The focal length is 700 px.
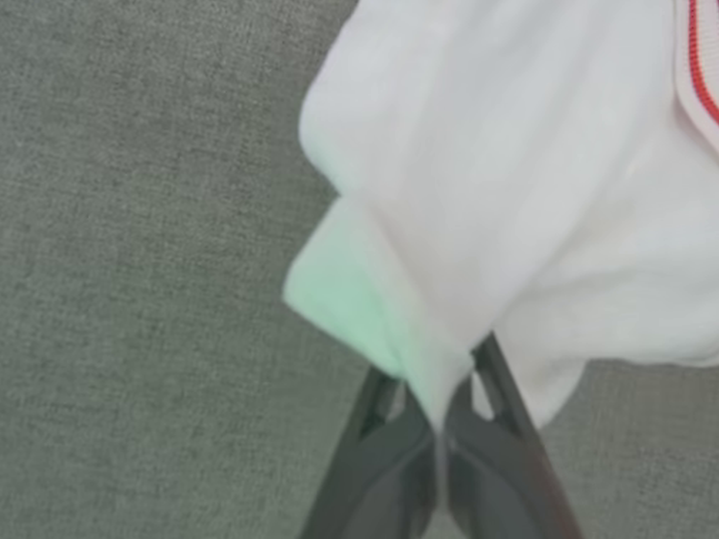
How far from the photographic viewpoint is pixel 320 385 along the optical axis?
6.51 inches

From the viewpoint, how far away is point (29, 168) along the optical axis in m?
0.155

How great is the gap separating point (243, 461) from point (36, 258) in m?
0.062

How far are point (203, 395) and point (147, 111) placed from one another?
0.064m

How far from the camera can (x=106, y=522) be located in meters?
0.158

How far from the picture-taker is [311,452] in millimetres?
165

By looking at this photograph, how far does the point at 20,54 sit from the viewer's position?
15.4 centimetres

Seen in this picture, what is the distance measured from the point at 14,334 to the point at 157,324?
1.10 inches

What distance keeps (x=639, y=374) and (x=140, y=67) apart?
0.455 feet

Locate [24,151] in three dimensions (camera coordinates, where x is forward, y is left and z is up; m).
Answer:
(0.155, 0.070, 0.025)

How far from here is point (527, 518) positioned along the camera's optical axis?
66 mm

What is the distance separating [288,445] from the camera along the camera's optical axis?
16.5cm

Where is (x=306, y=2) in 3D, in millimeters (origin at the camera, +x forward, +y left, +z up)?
(158, 12, 61)

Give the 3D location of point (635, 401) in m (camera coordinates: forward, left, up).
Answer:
(0.172, -0.069, -0.033)

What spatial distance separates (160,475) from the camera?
0.160 metres

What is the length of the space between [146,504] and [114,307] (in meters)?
0.043

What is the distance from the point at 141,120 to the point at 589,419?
12.7 centimetres

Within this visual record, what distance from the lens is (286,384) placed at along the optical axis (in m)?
0.165
